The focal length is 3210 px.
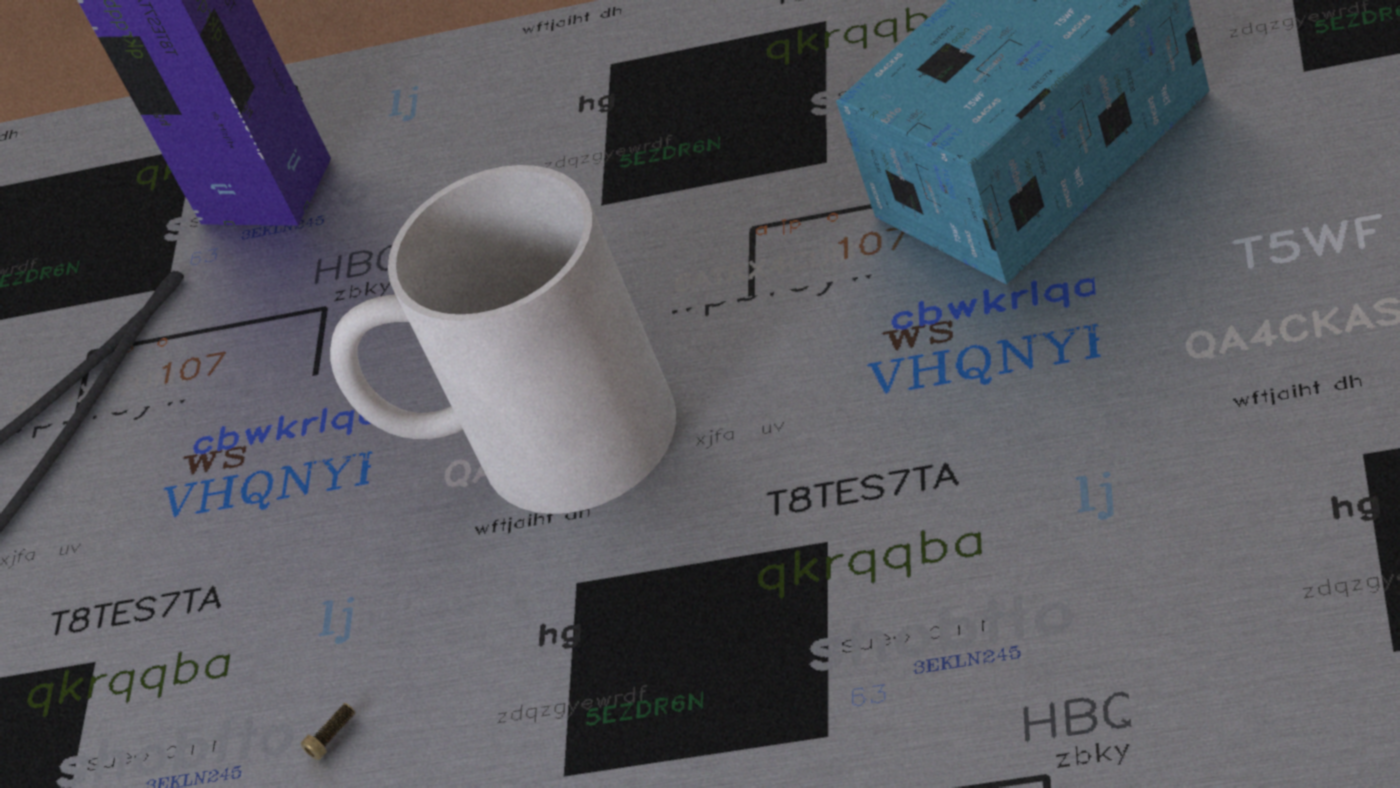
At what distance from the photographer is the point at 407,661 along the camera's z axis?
45.80 inches

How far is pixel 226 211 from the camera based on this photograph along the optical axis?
1350 millimetres

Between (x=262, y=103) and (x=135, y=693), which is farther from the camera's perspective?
(x=262, y=103)

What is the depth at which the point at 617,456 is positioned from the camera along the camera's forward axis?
3.862 feet

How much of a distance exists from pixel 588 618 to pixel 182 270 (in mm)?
293

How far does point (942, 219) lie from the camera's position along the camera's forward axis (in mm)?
1207

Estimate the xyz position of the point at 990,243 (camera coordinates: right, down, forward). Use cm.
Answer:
(10.8, -5.6, 119.2)

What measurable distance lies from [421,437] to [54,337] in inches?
8.61

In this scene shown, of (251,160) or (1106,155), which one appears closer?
(1106,155)

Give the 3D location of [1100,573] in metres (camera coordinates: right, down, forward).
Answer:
(0.137, 0.062, 1.101)

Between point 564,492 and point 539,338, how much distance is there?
0.08m

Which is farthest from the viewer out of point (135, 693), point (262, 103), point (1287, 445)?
point (262, 103)

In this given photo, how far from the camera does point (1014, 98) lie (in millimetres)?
1178

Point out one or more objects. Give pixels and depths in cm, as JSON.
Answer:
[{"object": "bolt", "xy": [327, 732], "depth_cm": 114.2}, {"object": "box", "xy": [1017, 118], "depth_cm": 117.0}]

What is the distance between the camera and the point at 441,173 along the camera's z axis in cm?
134.1

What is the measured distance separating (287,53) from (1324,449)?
1869 mm

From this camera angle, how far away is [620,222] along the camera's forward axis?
4.231 feet

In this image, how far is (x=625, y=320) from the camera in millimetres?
1159
